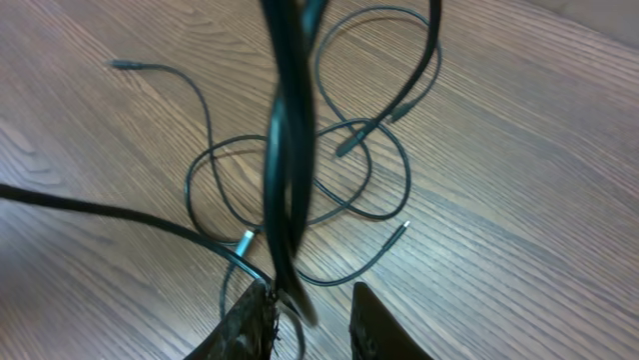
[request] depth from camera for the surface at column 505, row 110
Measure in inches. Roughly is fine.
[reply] I'd estimate 14 in.
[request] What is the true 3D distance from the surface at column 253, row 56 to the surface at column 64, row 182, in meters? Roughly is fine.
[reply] Roughly 0.28 m in a straight line.
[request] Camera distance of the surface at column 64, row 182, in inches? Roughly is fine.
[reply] 16 in.
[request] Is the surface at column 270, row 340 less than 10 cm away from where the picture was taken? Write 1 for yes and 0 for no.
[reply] 1
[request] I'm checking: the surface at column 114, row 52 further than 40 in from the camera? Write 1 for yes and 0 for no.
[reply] 0
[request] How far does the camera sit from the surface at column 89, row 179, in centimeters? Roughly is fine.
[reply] Close to 40 cm.
